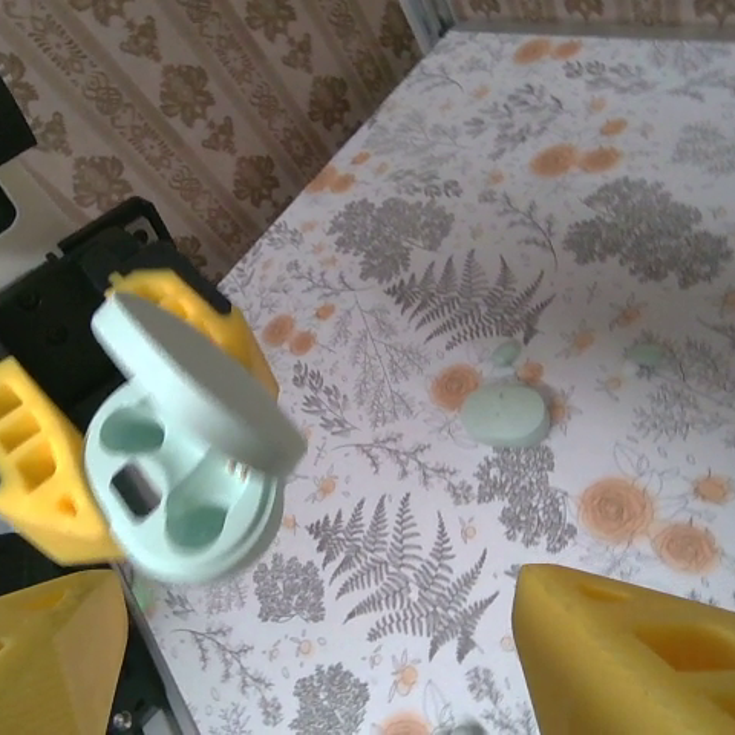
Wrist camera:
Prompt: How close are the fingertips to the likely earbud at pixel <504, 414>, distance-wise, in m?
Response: 0.339

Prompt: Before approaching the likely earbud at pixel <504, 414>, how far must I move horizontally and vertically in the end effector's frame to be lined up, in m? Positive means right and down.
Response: [0.132, 0.129]

